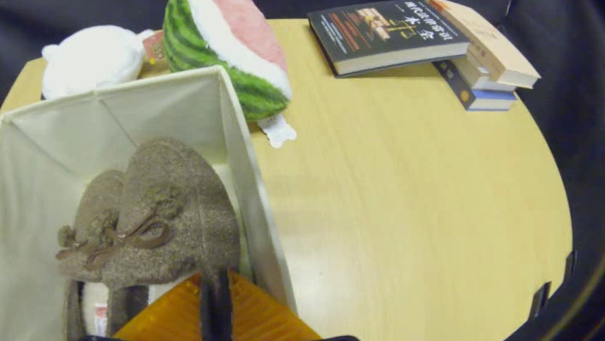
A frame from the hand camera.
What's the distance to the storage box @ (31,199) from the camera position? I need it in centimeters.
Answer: 15.1 centimetres
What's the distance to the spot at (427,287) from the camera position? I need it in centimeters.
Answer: 26.7 centimetres
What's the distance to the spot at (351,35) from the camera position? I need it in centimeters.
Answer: 40.7 centimetres
